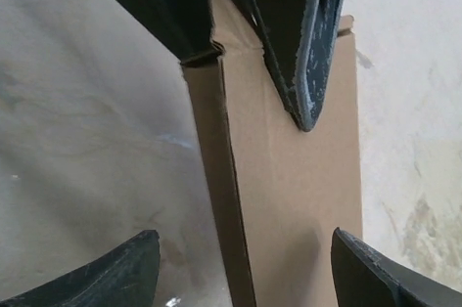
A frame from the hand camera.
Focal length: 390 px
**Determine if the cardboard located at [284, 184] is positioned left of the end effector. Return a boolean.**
false

